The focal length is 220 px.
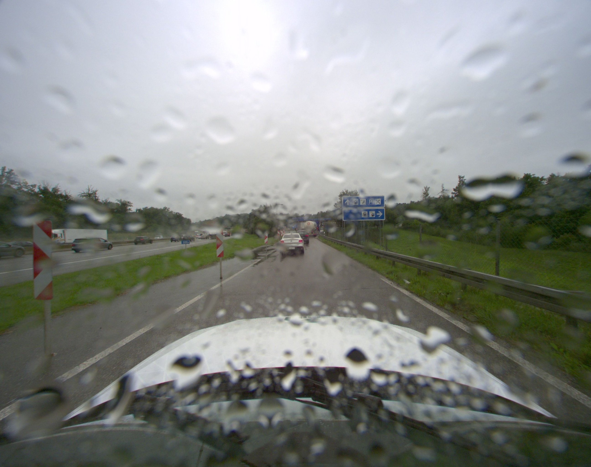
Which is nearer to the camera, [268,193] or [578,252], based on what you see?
[268,193]

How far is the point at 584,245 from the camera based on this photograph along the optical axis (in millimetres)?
33208

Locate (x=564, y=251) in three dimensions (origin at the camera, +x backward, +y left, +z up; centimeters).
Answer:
(-3493, -4180, -305)

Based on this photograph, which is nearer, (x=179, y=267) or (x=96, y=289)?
(x=96, y=289)

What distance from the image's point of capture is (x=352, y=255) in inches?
549

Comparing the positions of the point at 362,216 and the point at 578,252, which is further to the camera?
the point at 578,252

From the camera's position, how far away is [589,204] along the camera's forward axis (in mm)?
53965

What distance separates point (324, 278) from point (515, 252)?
52.8m

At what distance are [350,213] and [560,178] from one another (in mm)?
76261

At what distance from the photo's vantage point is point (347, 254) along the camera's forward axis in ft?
48.4

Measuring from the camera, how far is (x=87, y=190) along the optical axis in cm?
307

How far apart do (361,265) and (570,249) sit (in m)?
47.8

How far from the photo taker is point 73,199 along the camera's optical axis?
3.02 m

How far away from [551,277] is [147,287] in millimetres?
42558

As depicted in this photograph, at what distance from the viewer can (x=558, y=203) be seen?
5579cm

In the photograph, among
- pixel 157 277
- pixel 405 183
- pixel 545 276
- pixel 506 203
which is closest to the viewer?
pixel 157 277

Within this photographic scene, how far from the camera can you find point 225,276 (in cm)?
777

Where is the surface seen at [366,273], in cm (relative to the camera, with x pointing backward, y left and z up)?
(-798, -242, -146)

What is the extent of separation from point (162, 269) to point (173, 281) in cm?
349

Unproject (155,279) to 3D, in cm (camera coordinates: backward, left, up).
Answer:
(-765, 499, -160)

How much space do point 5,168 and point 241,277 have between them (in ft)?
19.2

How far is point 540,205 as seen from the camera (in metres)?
58.6

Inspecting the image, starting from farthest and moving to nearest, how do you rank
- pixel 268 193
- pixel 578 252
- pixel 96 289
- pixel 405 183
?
pixel 578 252 > pixel 405 183 > pixel 268 193 > pixel 96 289
